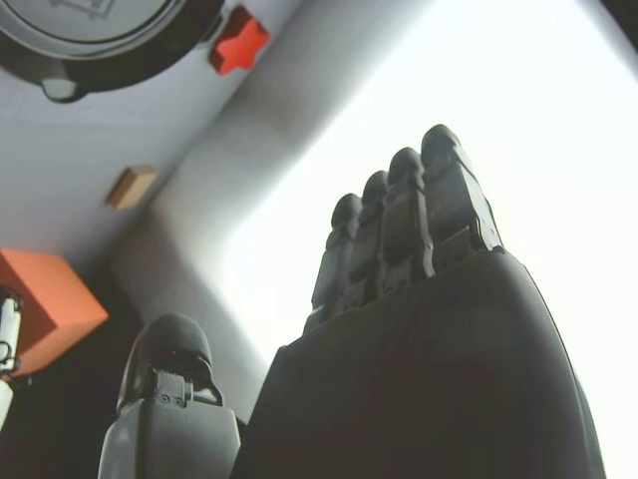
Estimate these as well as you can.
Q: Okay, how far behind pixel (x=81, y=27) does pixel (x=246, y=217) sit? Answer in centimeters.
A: Around 24.9 centimeters.
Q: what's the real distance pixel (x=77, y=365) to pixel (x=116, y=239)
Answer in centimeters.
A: Around 22.0 centimeters.
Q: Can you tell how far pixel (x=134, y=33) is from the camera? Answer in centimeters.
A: Around 23.3 centimeters.
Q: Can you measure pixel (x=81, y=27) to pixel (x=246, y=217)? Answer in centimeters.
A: Around 26.8 centimeters.
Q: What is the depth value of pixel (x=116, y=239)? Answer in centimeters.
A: Around 48.8 centimeters.
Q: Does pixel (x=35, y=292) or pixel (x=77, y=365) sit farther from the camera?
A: Pixel (x=77, y=365).
